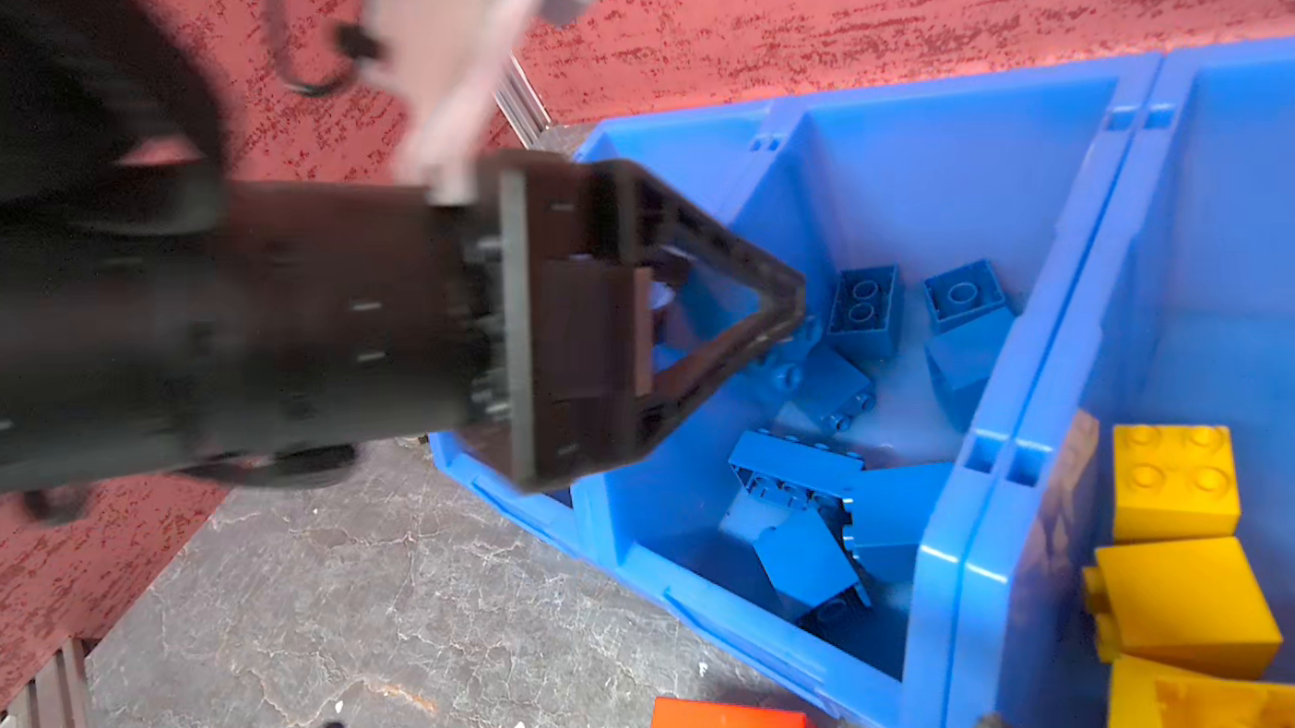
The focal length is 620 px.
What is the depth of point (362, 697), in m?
0.381
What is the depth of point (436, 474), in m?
0.475
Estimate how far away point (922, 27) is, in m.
0.469
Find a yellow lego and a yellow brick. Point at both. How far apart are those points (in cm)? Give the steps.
Yellow lego: pixel (1171, 462), depth ≈ 21.2 cm
Yellow brick: pixel (1178, 604), depth ≈ 19.5 cm
Gap in the image plane ≈ 4.2 cm
Depth gap = 21.2 - 19.5 = 1.7 cm
Total distance = sqrt(gap in the image plane^2 + depth gap^2) = sqrt(4.2^2 + 1.7^2) = 4.5 cm
